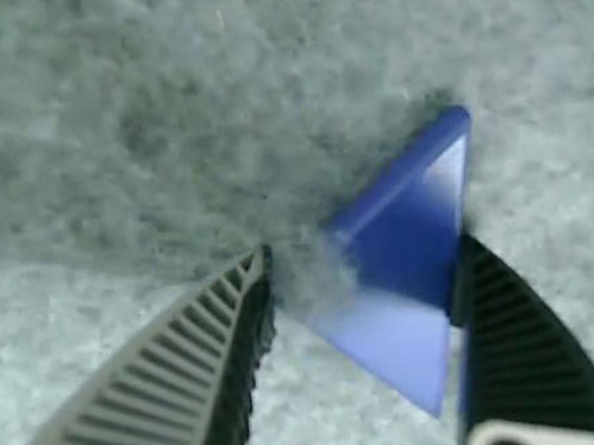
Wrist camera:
| measured depth of the blue triangle @ (399, 238) | 0.111 m |
| camera depth of pixel (413, 54) | 0.100 m |
| depth reading for pixel (575, 77) | 0.103 m |
